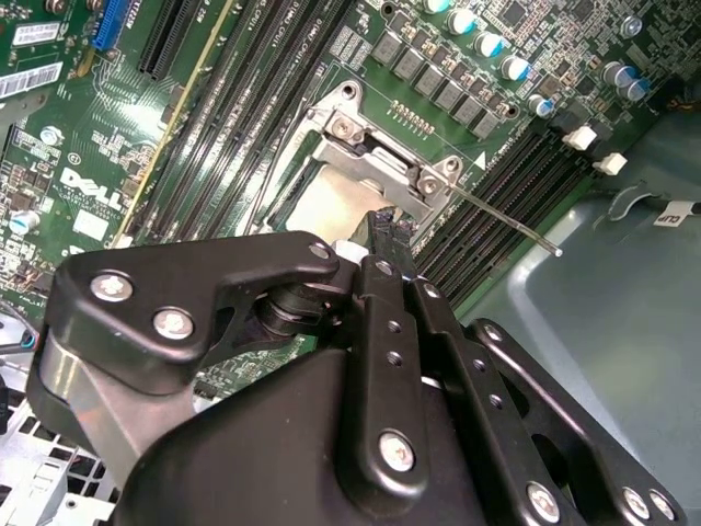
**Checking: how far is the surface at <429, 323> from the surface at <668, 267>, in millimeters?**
About 110 millimetres

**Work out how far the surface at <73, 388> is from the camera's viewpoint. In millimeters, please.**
About 70 millimetres

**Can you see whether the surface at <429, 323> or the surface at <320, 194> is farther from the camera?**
The surface at <320, 194>

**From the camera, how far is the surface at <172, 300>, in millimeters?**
About 75 millimetres

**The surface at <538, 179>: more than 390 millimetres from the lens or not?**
Nope

